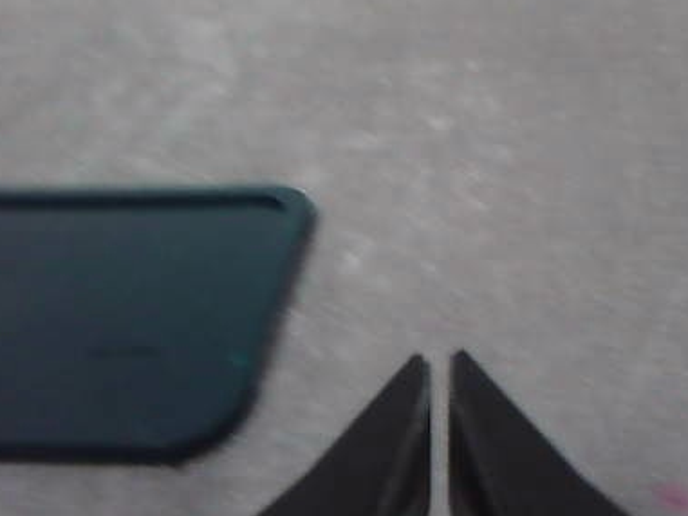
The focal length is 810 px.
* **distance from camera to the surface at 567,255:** 35.0 centimeters
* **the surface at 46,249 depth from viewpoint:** 39.1 centimeters
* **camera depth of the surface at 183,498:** 27.2 centimeters
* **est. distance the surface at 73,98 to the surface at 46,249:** 18.2 centimeters
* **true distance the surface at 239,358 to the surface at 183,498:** 5.6 centimeters
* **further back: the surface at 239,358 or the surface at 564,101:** The surface at 564,101
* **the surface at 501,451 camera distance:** 9.1 centimeters
